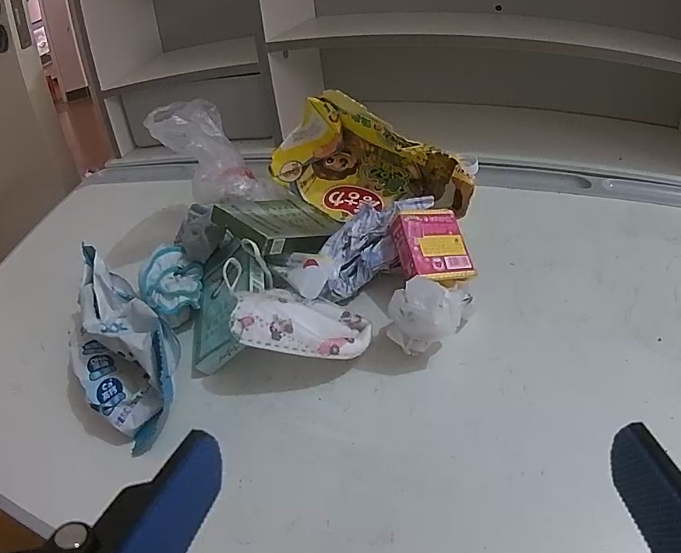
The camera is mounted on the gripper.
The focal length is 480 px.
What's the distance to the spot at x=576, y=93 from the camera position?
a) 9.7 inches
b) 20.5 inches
b) 20.5 inches
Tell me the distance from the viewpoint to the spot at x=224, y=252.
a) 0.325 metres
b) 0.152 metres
a) 0.325 metres
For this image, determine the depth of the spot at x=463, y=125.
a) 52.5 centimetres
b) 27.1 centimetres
a) 52.5 centimetres
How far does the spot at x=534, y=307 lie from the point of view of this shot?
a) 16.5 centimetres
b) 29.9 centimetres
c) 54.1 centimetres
b) 29.9 centimetres
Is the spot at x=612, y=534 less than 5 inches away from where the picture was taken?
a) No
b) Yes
a) No
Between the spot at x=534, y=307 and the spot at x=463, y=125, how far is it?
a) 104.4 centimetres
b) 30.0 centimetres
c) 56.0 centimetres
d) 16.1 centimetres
b) 30.0 centimetres
